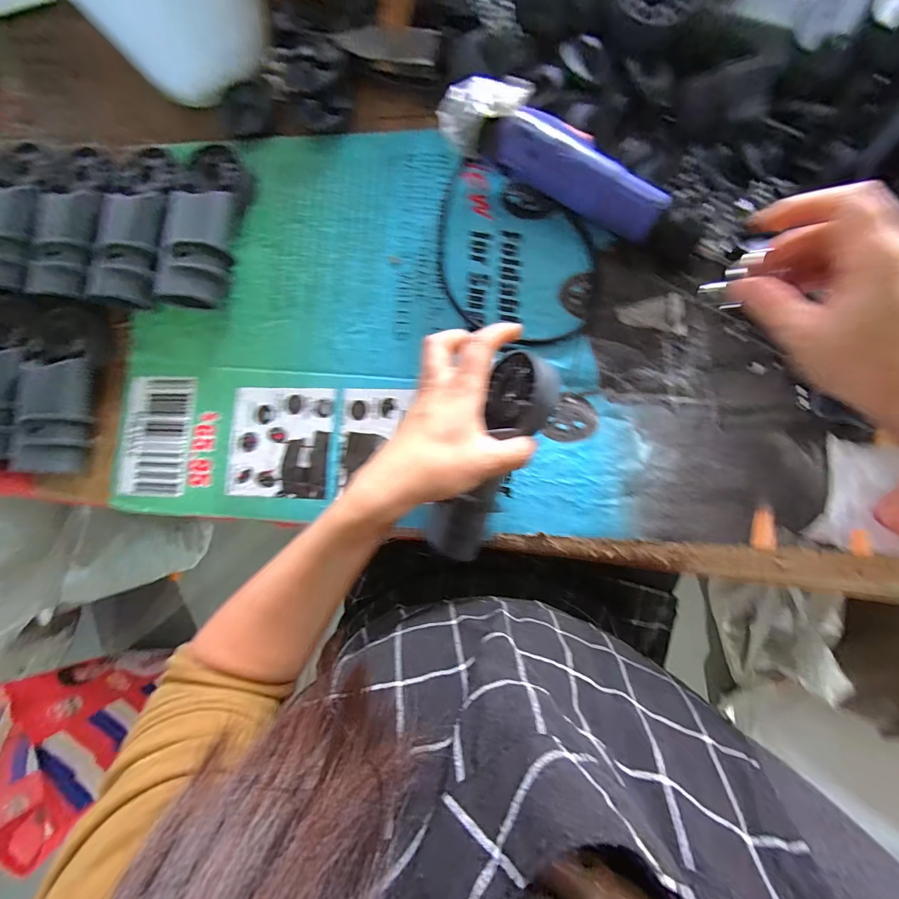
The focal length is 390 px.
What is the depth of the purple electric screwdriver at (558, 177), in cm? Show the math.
Edge pixels: (445, 92), (701, 230)
Physical span across the view ≈ 24.6 cm
Span in the image = sqrt((701 - 445)^2 + (230 - 92)^2) = 291 px
Distance from the camera = focal length * physical span / span in the image = 390 * 24.6 / 291 = 33.0 cm
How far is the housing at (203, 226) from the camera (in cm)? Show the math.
Edge pixels: (225, 143), (180, 305)
Physical span across the view ≈ 16.3 cm
Span in the image = sqrt((225 - 180)^2 + (305 - 143)^2) = 168 px
Distance from the camera = focal length * physical span / span in the image = 390 * 16.3 / 168 = 37.8 cm
